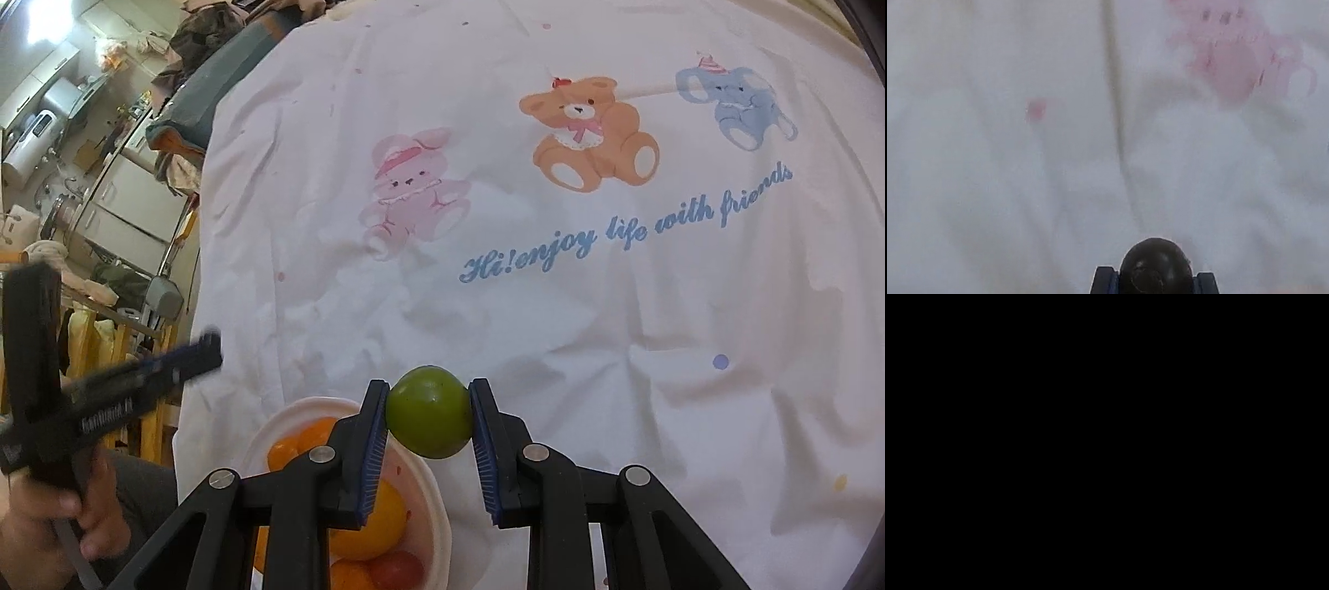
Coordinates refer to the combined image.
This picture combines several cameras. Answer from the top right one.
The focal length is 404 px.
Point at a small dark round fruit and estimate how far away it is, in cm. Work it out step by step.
Location: (1154, 285)
Endpoints: (1118, 279), (1192, 279)
Size in the image = 1192 - 1118 = 74 px
Physical size ≈ 2.3 cm
Distance = focal length · physical size / size in the image = 404 · 2.3 / 74 = 12.6 cm
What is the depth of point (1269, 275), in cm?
22.5
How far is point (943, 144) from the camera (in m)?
0.200
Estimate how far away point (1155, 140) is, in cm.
24.2
